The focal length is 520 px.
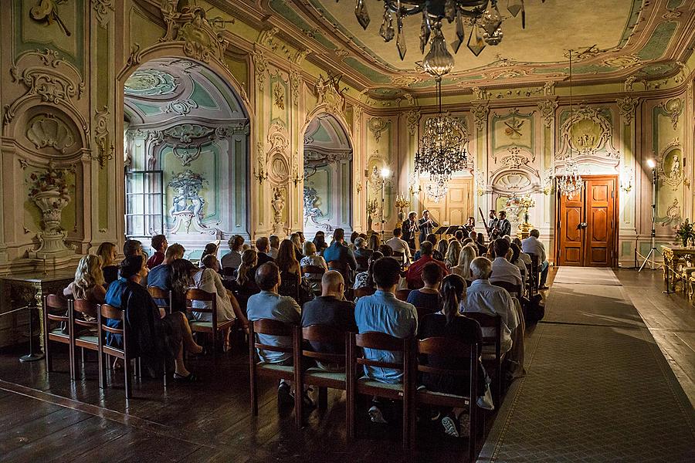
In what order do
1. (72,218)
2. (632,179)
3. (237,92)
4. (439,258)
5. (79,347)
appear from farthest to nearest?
(632,179)
(237,92)
(439,258)
(72,218)
(79,347)

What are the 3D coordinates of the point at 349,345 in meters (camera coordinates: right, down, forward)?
(0.01, 0.70, 3.16)

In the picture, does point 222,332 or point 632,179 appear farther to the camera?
point 632,179

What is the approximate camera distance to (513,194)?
14.4 metres

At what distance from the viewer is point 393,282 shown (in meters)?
3.30

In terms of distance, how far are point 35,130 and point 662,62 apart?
12.7 m

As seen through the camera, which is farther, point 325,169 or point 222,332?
point 325,169

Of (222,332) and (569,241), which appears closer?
(222,332)

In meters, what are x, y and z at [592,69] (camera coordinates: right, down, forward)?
(6.01, -3.99, 12.64)

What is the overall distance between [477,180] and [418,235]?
246cm

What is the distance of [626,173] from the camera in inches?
531

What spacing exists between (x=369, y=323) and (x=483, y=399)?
0.82 meters

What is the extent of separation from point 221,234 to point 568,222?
949cm

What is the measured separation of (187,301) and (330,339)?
2.29m

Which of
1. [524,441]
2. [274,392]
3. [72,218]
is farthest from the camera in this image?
[72,218]

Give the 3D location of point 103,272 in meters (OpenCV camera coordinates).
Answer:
(-2.19, 0.37, 4.62)

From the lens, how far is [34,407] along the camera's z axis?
375 centimetres

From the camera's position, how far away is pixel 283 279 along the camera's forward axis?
567cm

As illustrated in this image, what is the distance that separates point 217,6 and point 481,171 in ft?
29.1

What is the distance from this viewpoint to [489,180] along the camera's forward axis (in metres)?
14.5

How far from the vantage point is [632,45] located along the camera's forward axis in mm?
10688

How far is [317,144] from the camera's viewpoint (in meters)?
14.1

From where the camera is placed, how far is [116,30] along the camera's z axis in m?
6.69
